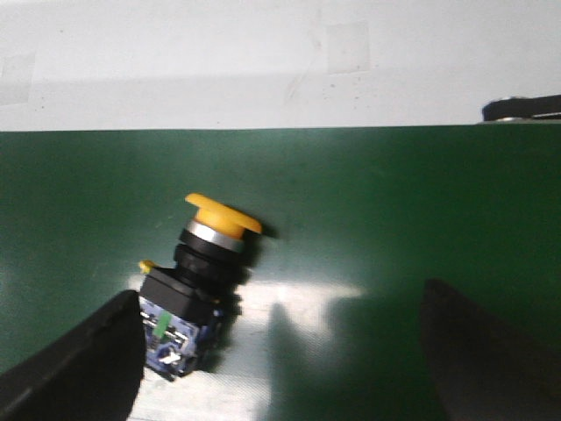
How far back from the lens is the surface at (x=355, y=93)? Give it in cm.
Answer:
30.4 cm
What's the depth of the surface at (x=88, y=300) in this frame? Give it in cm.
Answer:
23.3 cm
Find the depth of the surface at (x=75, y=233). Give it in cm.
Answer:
24.5 cm
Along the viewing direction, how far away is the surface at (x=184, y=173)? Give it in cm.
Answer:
24.1 cm
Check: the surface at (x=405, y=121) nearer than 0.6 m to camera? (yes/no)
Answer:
Yes
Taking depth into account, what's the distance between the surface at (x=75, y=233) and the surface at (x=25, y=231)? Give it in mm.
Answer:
33 mm
